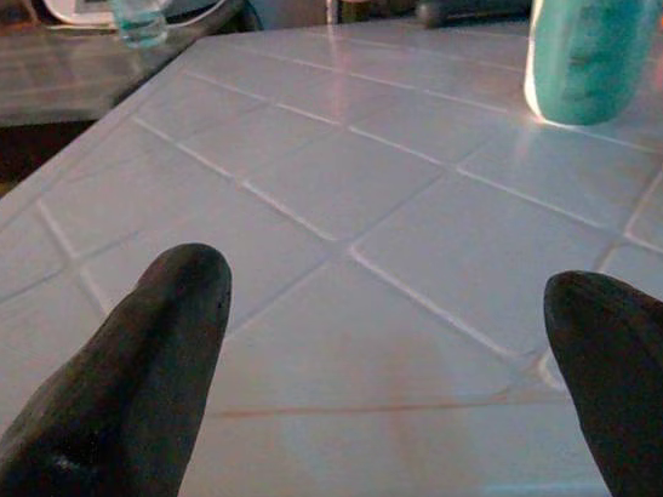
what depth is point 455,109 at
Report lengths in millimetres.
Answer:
About 383 millimetres.
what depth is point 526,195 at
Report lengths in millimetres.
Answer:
About 265 millimetres.
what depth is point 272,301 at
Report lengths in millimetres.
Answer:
About 211 millimetres.
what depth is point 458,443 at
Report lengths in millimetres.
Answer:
About 147 millimetres.
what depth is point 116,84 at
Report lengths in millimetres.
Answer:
About 570 millimetres.
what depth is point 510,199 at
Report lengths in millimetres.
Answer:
About 263 millimetres.
